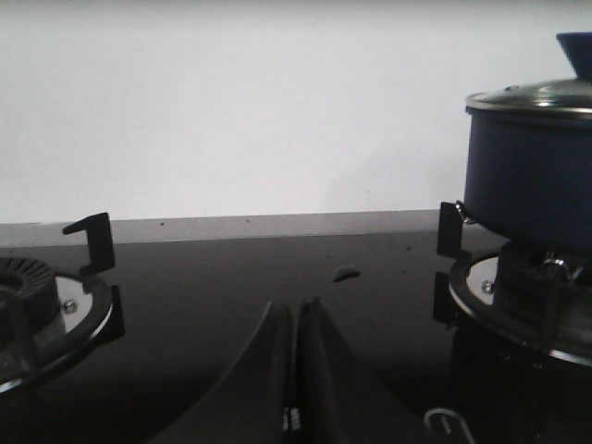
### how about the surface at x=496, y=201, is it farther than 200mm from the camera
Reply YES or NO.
YES

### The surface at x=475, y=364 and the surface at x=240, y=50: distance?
40.0cm

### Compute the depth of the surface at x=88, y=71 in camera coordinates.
51.4cm

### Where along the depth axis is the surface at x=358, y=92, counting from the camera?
54.1cm

